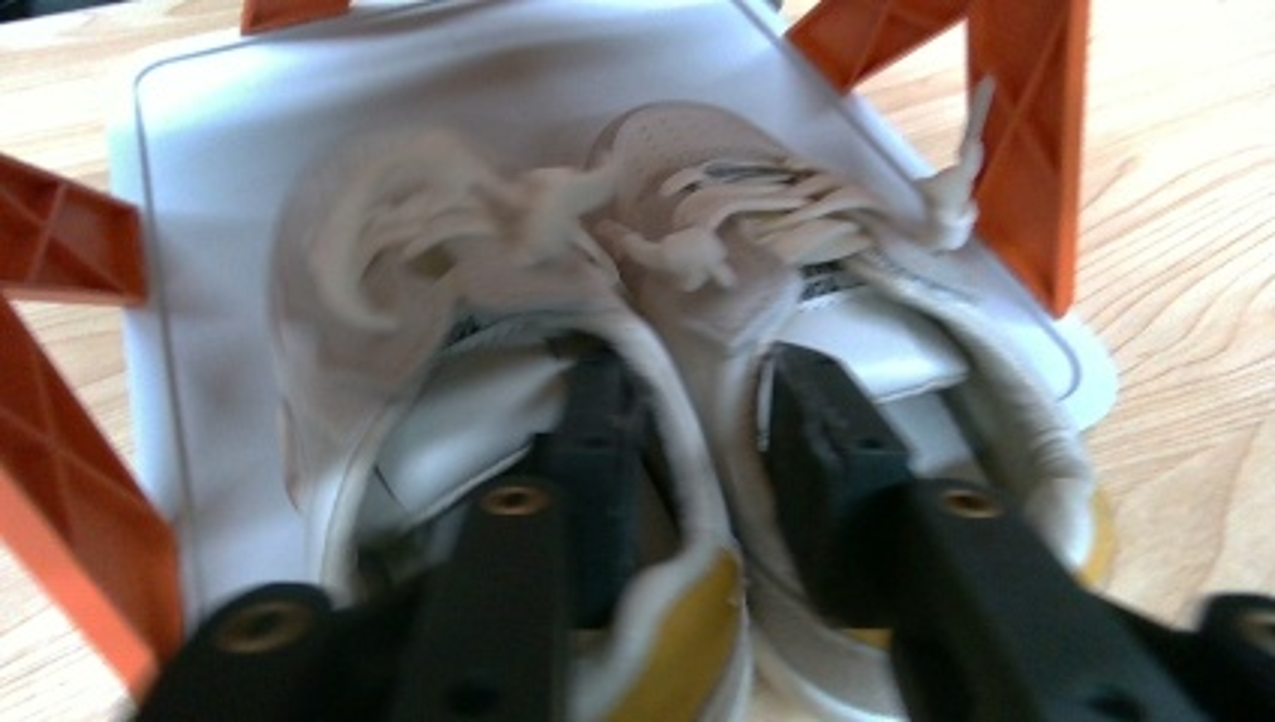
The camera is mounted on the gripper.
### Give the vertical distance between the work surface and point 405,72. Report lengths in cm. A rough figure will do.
0 cm

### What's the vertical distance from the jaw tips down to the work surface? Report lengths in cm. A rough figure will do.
6 cm

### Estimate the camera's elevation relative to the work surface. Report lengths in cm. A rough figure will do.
16 cm

